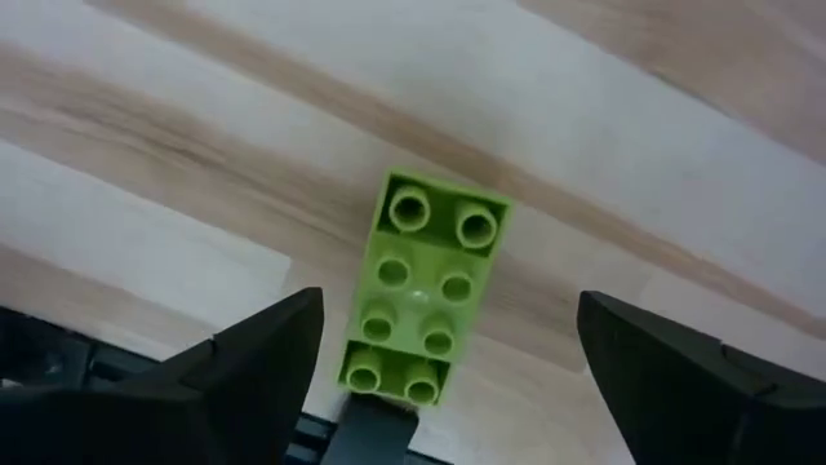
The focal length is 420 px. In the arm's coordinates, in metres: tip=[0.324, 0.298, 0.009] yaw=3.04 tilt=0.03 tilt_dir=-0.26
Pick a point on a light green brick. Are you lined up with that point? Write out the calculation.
Light green brick: at (422, 287)
Where the gripper would land: (453, 308)
Error right in the picture ≈ -0.008 m
Error up in the picture ≈ 0.005 m
Picture right, in the arm's axes = (cos(yaw), sin(yaw)) = (cos(3.04), sin(3.04)) = (-0.995, 0.101)
Picture up, in the arm's axes = (-sin(yaw), cos(yaw)) = (-0.101, -0.995)
Move = error right × picture right + error up × picture up = -0.008 × (-0.995, 0.101) + 0.005 × (-0.101, -0.995) = (0.007, -0.006) m
Goal = tip + move = (0.324, 0.298) + (0.007, -0.006) = (0.331, 0.292) m
Length of the move = √(0.007² + (-0.006)²) = 0.009 m
Lined up (within 0.02 m)? 0.009 < 0.02, so yes
